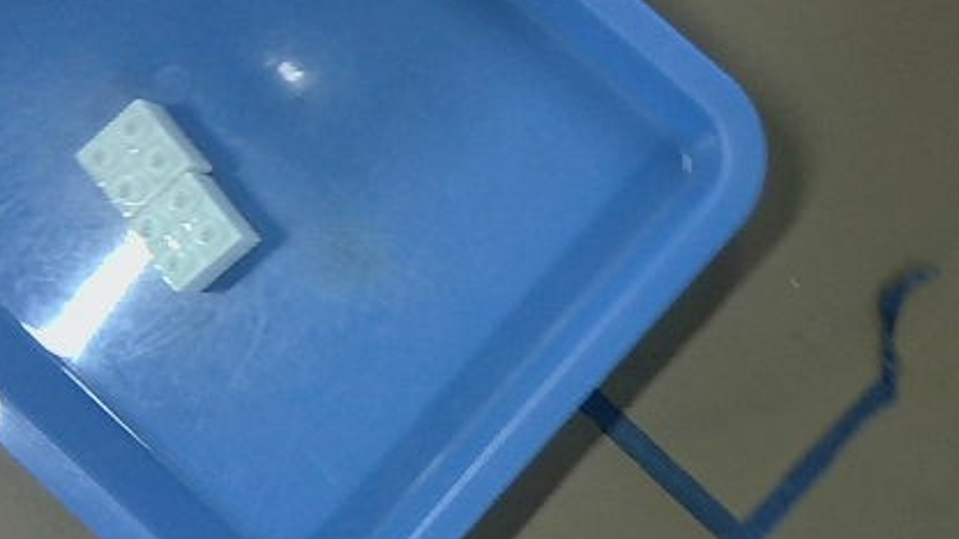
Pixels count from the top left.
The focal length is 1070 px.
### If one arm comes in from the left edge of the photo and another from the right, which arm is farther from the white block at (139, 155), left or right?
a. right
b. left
a

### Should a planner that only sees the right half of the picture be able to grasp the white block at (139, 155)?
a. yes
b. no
b

